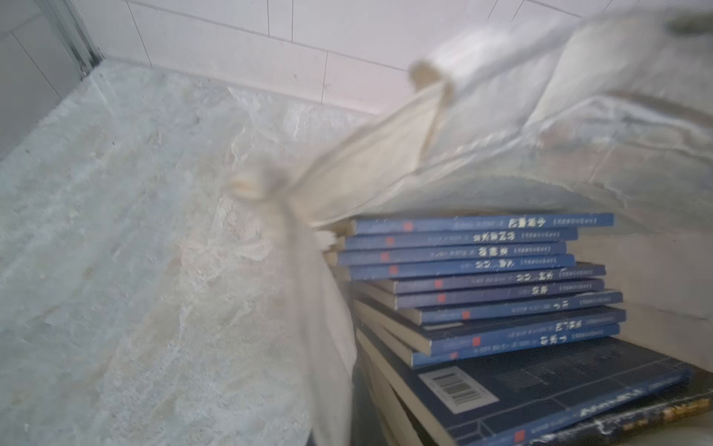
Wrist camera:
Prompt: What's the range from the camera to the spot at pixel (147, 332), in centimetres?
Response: 22.8 cm.

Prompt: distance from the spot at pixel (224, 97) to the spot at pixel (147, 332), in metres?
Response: 0.346 m.

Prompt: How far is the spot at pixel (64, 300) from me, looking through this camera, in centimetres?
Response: 22.7 cm.

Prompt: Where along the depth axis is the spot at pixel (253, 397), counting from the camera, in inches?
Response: 8.7 in.

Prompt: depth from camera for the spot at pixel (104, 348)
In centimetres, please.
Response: 21.5 cm.

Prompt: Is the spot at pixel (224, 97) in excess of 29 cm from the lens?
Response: Yes.

